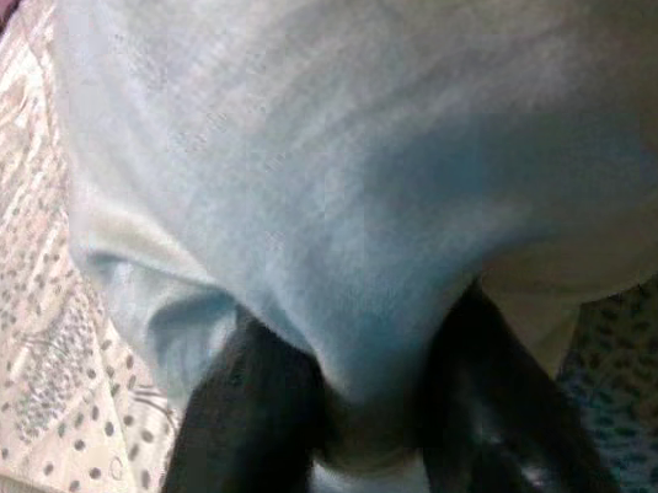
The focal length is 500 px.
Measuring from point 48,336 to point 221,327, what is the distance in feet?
0.90

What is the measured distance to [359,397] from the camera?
0.06 metres

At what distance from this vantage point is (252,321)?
65 mm

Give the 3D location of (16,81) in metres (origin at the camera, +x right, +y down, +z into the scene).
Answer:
(-0.410, -0.216, 0.655)

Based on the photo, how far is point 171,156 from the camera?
0.211 ft

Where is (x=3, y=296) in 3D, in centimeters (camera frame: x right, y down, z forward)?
(-24.7, 3.8, 37.9)

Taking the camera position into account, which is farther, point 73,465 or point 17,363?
point 17,363

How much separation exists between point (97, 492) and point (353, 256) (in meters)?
0.24

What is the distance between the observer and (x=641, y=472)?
13.5cm

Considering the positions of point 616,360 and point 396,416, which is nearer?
point 396,416

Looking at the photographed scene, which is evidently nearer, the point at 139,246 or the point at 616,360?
the point at 139,246

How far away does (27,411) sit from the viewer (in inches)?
11.43

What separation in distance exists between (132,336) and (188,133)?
0.06 metres

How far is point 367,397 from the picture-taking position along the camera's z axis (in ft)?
0.21

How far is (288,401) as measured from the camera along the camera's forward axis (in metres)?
0.06

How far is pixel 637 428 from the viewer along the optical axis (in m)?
0.14

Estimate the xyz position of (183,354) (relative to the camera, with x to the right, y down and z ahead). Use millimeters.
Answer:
(-30, 22, 103)

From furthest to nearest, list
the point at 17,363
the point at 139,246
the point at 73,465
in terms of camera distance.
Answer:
the point at 17,363 → the point at 73,465 → the point at 139,246

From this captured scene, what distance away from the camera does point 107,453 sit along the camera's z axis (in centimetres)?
23.9

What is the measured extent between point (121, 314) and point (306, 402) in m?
0.07

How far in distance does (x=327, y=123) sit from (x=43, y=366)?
31.3 cm

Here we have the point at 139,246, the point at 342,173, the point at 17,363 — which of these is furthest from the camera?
the point at 17,363
